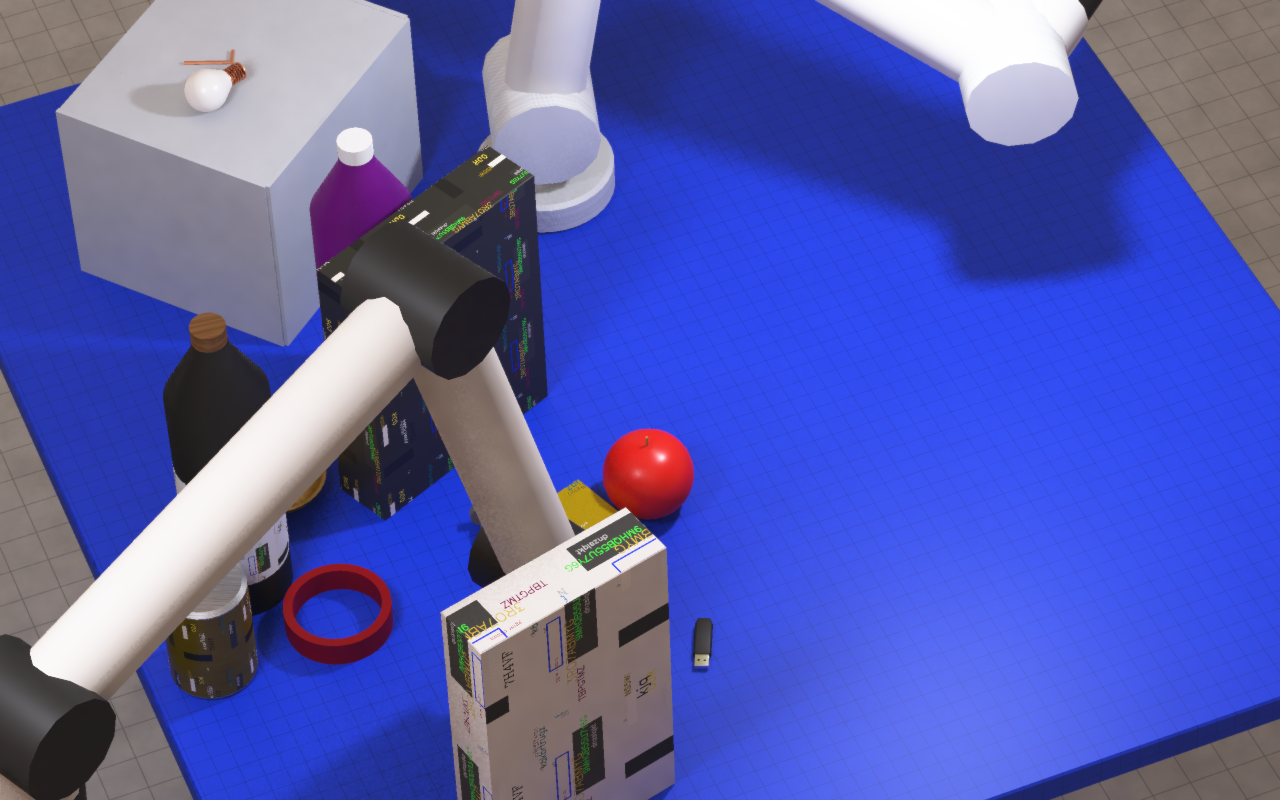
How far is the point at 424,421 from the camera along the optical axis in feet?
13.309

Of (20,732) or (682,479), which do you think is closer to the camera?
(20,732)

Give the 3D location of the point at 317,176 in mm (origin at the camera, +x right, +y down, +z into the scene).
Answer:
(-285, -197, 4175)

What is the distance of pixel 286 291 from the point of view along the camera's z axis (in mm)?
4197

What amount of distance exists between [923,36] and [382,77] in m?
0.506

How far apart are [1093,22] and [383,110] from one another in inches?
66.92

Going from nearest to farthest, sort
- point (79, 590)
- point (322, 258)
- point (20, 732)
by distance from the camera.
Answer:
1. point (20, 732)
2. point (322, 258)
3. point (79, 590)

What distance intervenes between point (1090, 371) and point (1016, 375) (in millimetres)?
66

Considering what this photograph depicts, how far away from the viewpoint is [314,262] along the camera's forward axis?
4.230m

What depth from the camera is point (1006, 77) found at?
4025 mm

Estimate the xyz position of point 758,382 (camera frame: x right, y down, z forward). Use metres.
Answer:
(0.105, -0.016, 4.192)

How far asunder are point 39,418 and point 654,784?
2.290ft

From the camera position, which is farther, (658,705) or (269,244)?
(269,244)

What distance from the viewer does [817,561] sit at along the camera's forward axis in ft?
13.273

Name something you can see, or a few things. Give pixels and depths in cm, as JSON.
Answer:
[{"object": "box", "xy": [566, 673], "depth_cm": 369.0}, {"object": "can", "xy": [216, 642], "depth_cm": 390.4}]

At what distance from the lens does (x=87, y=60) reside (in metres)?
5.754

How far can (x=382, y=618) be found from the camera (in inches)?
156.84

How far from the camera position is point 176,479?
12.899 ft
